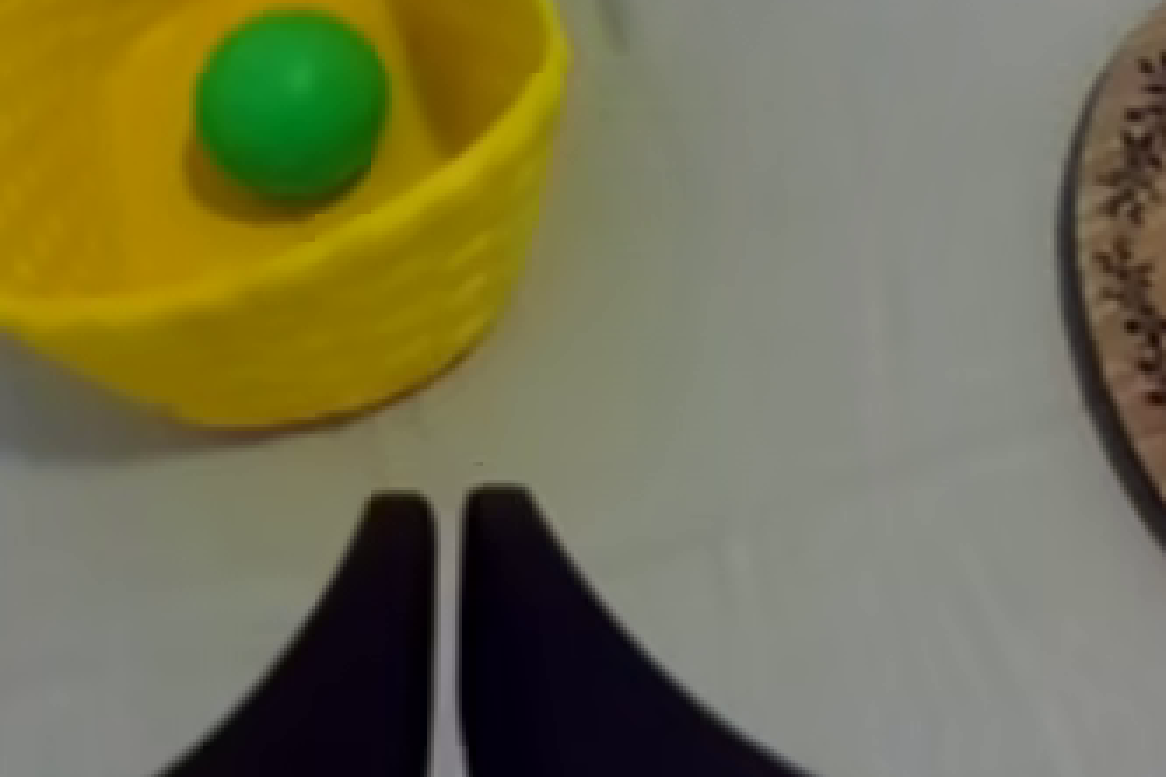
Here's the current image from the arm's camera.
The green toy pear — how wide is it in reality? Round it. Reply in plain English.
Around 0.06 meters across.
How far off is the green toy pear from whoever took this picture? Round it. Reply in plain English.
0.45 meters or so.
